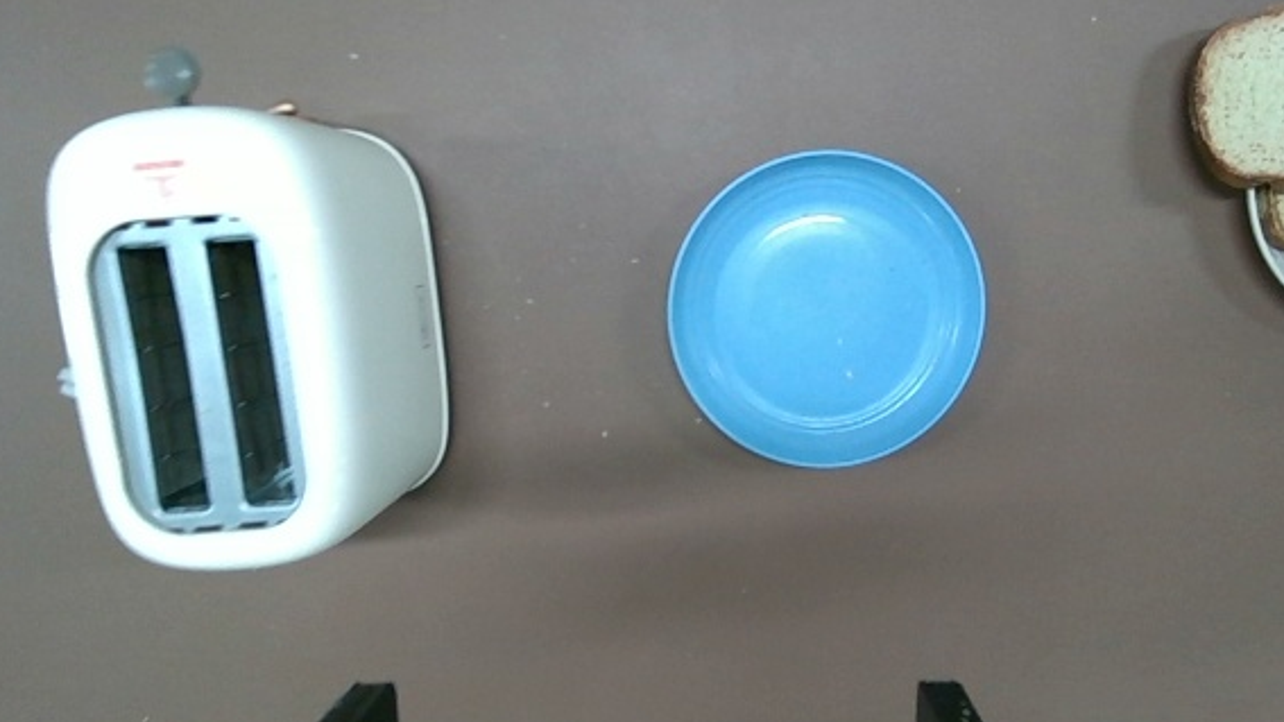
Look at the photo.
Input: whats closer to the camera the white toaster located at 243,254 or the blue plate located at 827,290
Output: the white toaster
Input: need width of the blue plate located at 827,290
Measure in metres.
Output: approximately 0.198 metres
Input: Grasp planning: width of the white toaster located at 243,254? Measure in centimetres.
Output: approximately 19.0 centimetres
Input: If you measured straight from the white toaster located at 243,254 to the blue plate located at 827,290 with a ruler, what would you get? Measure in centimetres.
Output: approximately 33.2 centimetres
